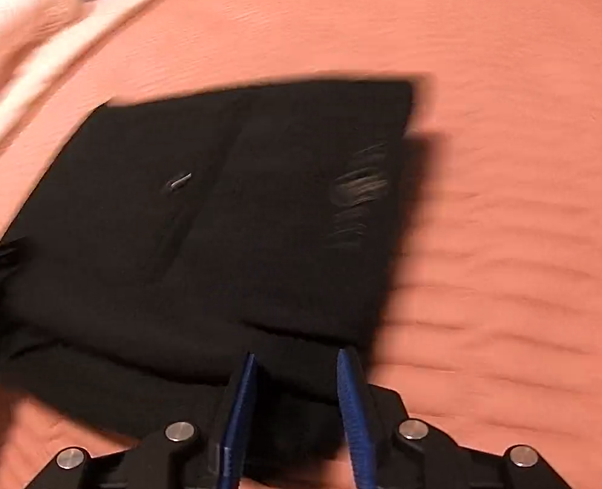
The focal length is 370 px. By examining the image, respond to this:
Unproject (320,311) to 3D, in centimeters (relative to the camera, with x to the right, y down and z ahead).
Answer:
(0.8, 2.5, 13.9)

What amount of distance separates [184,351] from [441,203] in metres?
0.140

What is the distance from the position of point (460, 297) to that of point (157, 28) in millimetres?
712

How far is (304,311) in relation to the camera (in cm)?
14.0

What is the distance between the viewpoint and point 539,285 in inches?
5.50

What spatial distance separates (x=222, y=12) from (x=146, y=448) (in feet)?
2.075

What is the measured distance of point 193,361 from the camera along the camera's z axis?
138 millimetres

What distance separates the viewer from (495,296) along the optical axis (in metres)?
0.143

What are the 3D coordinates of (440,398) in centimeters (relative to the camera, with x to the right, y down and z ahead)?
(5.3, 5.8, 12.6)

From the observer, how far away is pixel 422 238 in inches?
6.73

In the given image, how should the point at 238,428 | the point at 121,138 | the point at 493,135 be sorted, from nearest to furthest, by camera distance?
the point at 238,428
the point at 493,135
the point at 121,138

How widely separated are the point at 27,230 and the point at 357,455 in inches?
10.14

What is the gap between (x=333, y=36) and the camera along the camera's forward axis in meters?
0.342

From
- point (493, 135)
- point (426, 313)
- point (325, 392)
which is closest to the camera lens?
point (325, 392)

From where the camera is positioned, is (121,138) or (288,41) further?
(288,41)

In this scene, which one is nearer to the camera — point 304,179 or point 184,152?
point 304,179

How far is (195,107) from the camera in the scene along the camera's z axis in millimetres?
242

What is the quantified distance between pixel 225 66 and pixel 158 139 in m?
0.171

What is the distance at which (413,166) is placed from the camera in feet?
0.658

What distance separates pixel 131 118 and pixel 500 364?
11.54 inches

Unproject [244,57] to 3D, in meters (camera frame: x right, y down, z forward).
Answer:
(-0.060, -0.199, 0.360)

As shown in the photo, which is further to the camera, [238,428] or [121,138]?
[121,138]

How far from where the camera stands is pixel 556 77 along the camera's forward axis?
0.739ft
